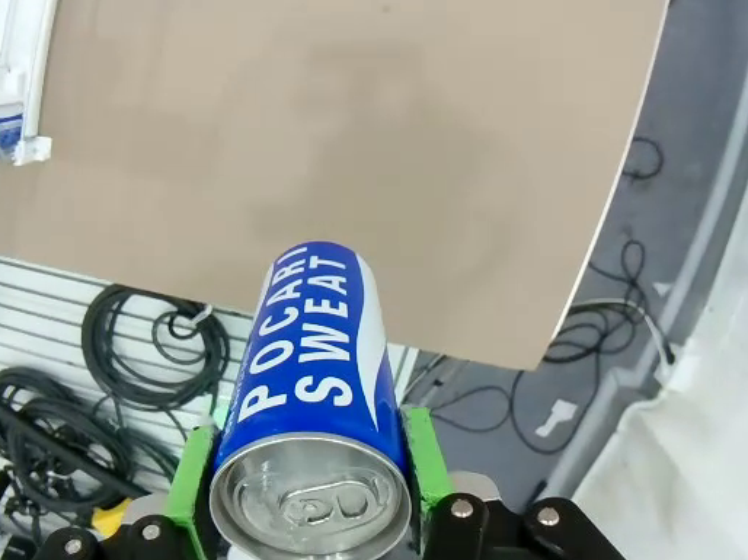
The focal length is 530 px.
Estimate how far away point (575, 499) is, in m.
1.67
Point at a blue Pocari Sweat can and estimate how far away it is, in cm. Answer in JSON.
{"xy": [310, 493], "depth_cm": 11.7}
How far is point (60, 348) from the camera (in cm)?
60.2
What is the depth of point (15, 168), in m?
0.37
